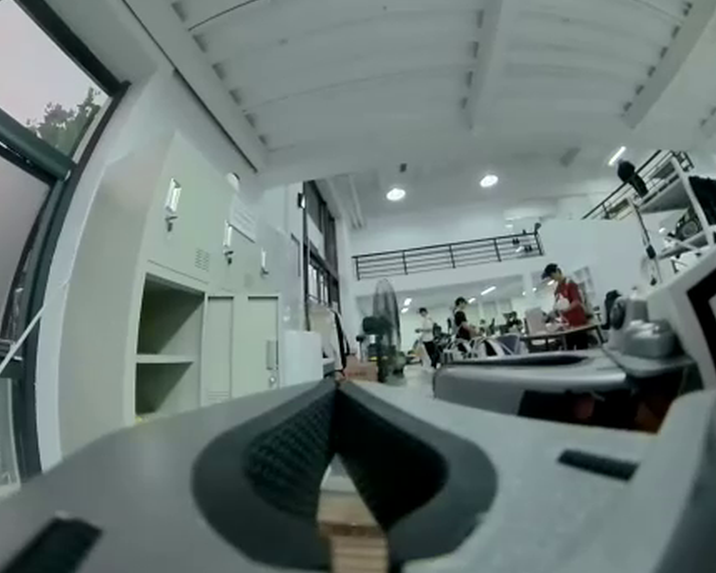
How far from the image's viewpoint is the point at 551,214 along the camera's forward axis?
15.358 feet

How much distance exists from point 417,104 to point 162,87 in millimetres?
1759

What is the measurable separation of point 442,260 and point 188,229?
4.623 meters

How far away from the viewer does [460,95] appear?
1570 millimetres

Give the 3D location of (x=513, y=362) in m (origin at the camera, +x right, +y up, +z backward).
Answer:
(0.085, -0.043, -0.126)

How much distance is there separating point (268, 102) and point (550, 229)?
576.2 cm

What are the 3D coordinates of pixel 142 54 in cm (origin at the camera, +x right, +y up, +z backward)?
(-110.2, 116.8, -69.0)

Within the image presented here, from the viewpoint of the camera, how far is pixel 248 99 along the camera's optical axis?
56.23 inches

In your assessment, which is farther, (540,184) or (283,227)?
(540,184)

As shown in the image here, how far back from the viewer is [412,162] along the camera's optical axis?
196.9cm

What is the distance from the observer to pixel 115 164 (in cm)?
62.4

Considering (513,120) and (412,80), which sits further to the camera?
(513,120)

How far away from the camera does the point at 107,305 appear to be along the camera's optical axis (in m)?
0.476

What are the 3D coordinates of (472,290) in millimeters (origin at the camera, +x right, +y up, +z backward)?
(2219, -110, -4721)

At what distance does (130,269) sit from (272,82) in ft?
5.254

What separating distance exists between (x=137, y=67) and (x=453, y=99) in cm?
216.2

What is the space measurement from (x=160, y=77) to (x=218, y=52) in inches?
17.41

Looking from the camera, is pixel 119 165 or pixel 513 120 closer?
pixel 119 165

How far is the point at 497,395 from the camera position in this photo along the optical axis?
0.370ft

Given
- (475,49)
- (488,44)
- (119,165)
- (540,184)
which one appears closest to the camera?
(119,165)

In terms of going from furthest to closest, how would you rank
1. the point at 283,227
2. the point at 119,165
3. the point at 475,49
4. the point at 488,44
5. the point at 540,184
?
1. the point at 540,184
2. the point at 283,227
3. the point at 475,49
4. the point at 488,44
5. the point at 119,165

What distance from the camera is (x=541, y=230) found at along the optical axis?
4.675m

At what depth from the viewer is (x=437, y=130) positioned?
1.810 meters
